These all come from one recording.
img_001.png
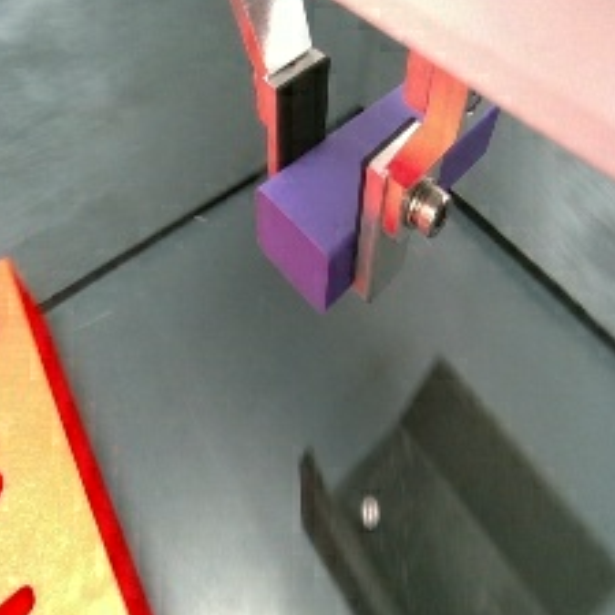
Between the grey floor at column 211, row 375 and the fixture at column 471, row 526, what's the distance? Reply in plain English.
Taking depth into account, the grey floor at column 211, row 375 and the fixture at column 471, row 526 are 6.9 inches apart.

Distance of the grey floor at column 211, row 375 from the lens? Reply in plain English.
Relative to the camera, the grey floor at column 211, row 375 sits at a depth of 11.4 inches.

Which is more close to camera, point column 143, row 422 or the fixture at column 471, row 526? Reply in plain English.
Looking at point column 143, row 422 and the fixture at column 471, row 526, the camera sits closer to the fixture at column 471, row 526.

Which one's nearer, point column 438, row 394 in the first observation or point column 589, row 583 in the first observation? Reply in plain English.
Measured from the camera, the closer of point column 438, row 394 in the first observation and point column 589, row 583 in the first observation is point column 589, row 583 in the first observation.

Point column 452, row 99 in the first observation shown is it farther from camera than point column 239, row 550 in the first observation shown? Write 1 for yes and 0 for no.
0

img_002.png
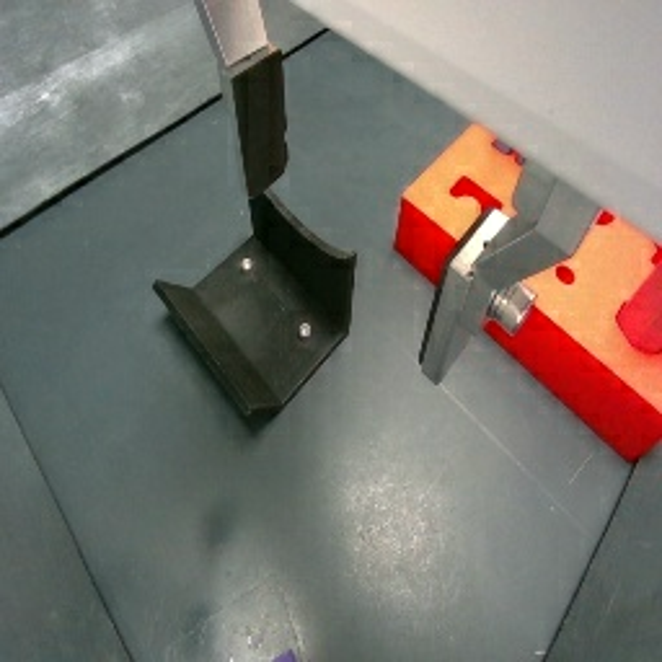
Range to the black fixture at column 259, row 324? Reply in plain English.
Looking through the camera, the black fixture at column 259, row 324 is about 13.3 inches away.

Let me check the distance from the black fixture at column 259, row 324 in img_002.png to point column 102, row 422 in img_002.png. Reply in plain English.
The vector from the black fixture at column 259, row 324 in img_002.png to point column 102, row 422 in img_002.png has a length of 5.2 inches.

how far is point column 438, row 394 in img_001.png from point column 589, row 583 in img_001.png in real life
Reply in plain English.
The estimated distance from point column 438, row 394 in img_001.png to point column 589, row 583 in img_001.png is 3.9 inches.

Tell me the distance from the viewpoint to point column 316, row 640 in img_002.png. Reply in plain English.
The range from the camera to point column 316, row 640 in img_002.png is 9.7 inches.

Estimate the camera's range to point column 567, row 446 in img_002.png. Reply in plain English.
Relative to the camera, point column 567, row 446 in img_002.png sits at a depth of 11.9 inches.

